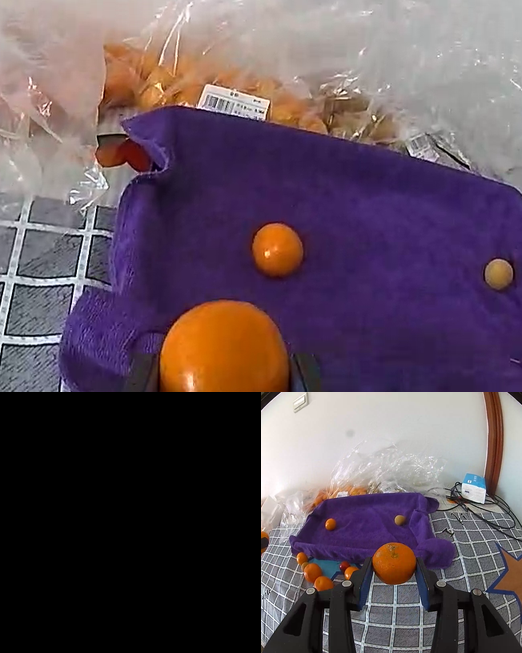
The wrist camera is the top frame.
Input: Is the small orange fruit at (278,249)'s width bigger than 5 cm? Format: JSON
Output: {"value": false}
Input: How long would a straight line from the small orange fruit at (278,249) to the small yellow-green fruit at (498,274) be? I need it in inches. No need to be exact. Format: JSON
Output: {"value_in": 7}
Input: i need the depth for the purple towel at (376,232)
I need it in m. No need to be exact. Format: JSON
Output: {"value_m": 0.36}
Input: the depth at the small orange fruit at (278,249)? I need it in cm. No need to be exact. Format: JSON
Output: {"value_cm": 29}
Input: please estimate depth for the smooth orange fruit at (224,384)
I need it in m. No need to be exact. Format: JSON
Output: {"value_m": 0.10}
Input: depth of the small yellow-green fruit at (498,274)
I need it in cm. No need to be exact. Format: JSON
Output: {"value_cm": 34}
